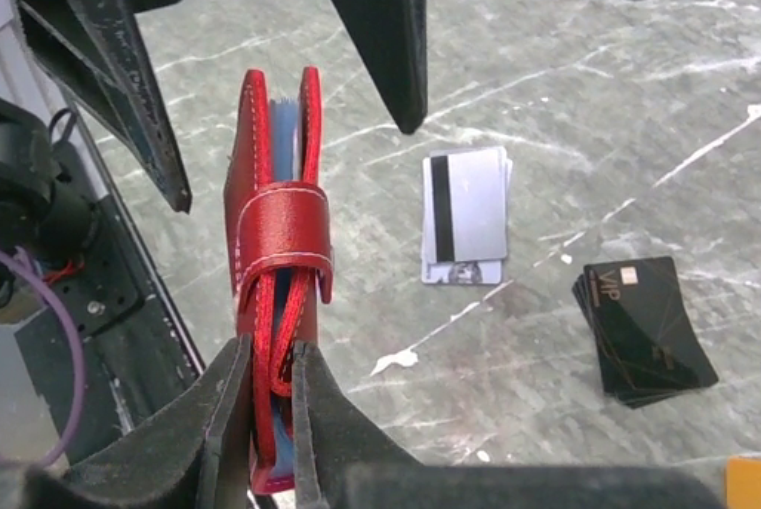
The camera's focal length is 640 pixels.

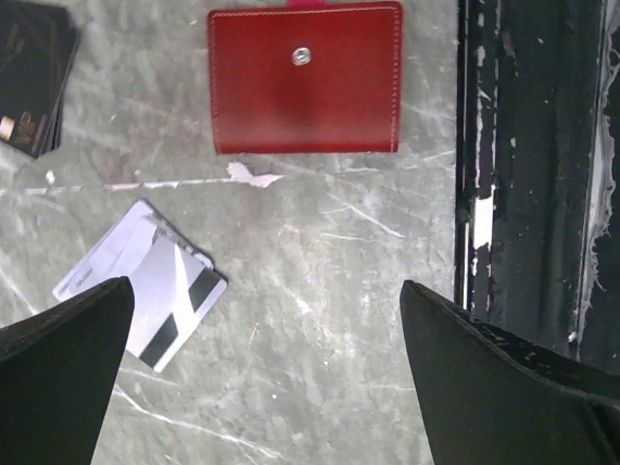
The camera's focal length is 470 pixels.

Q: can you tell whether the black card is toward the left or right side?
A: left
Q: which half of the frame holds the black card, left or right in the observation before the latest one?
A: right
